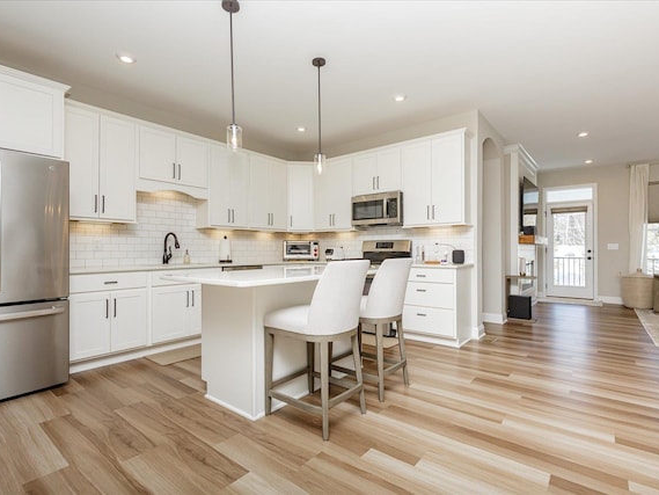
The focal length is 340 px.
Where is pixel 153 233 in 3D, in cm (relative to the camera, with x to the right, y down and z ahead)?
(-211, -17, 401)

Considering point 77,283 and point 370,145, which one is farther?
point 370,145

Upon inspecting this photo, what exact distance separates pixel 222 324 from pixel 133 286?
149 centimetres

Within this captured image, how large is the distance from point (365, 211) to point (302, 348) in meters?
2.66

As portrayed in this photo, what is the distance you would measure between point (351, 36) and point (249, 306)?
221cm

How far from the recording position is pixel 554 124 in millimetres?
4698

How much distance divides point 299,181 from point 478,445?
14.0ft

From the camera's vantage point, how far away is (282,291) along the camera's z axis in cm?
237

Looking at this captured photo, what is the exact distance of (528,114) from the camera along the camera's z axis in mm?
4329

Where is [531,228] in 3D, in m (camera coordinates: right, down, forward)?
(3.69, -0.34, 6.32)

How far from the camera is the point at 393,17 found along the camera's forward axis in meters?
2.47

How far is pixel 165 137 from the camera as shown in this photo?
3.82 metres

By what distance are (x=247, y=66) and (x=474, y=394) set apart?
11.0 ft

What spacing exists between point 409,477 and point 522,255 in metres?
5.54

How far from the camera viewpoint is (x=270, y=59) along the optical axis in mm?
3002

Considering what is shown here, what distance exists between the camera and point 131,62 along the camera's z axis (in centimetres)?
299

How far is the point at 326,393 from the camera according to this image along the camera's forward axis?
191 centimetres

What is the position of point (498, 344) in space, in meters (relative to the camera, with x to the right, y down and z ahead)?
(1.93, 1.11, 3.92)

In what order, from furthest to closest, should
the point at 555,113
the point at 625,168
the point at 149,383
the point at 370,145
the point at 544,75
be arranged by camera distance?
the point at 625,168
the point at 370,145
the point at 555,113
the point at 544,75
the point at 149,383

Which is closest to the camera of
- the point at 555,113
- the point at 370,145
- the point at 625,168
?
the point at 555,113

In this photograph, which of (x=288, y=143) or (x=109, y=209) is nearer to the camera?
(x=109, y=209)

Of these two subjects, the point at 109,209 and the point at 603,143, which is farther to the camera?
the point at 603,143

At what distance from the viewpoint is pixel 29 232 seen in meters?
2.49
